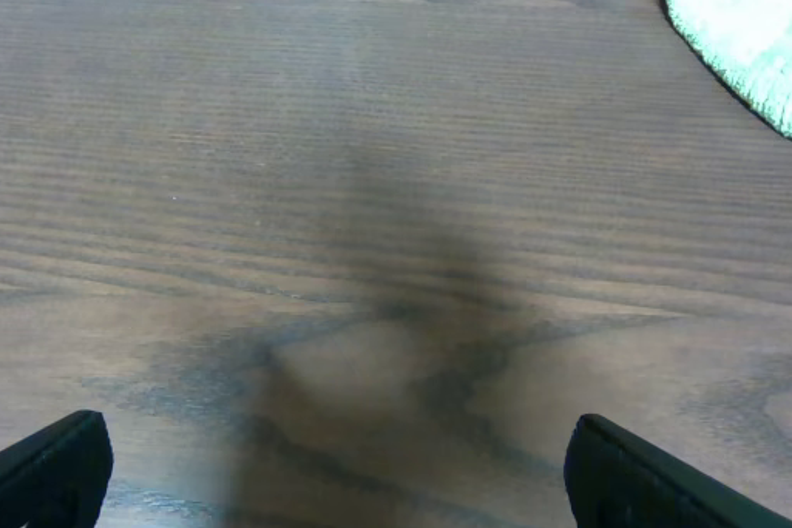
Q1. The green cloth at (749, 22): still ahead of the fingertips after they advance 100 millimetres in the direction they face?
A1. Yes.

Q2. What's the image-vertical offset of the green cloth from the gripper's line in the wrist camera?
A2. Up: 70 millimetres.

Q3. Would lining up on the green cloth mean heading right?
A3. Yes.

